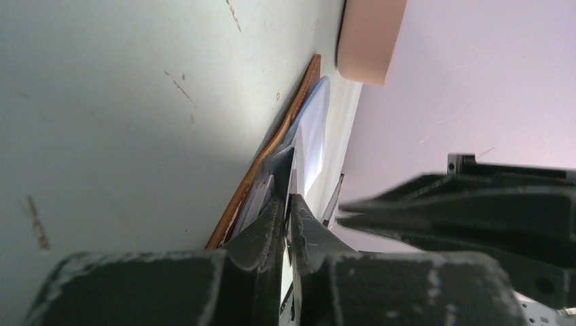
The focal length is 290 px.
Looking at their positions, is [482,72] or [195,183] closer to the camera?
[195,183]

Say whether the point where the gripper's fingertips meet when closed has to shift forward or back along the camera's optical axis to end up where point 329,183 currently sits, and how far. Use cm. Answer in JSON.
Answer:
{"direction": "forward", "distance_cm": 33.4}

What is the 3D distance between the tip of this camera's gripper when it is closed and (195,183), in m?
0.068

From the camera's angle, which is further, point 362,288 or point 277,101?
point 277,101

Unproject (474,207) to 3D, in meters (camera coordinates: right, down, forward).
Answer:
(0.102, 0.024, 0.159)

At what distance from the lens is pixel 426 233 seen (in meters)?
0.174

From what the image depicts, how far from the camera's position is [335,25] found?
0.213 metres

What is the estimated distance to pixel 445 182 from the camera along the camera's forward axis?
0.190 m

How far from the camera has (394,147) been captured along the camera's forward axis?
2.301 ft

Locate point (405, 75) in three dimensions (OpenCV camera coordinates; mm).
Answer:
(256, -195, 643)

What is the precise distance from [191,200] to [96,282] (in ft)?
0.187

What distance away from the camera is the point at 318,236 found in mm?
89

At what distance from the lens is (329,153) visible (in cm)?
38.9

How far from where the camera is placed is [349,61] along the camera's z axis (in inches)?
9.22

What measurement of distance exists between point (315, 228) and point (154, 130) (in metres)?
0.058

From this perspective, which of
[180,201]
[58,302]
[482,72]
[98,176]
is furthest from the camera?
[482,72]

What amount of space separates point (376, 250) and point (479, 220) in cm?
70.2

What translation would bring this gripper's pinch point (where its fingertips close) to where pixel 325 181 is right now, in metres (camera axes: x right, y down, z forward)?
(0.054, 0.008, 0.280)

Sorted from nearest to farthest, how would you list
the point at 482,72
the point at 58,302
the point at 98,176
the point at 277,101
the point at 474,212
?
the point at 58,302 → the point at 98,176 → the point at 277,101 → the point at 474,212 → the point at 482,72

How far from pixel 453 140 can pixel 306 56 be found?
0.610m

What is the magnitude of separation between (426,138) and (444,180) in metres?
0.529

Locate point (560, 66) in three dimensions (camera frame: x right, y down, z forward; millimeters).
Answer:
(517, -186, 553)

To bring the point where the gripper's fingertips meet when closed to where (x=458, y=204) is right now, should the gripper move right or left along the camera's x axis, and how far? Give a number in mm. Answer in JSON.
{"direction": "right", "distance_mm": 98}

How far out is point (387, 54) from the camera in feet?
0.710

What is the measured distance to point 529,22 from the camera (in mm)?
547

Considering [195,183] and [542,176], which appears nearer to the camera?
[195,183]

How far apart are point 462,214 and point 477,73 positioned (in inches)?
22.35
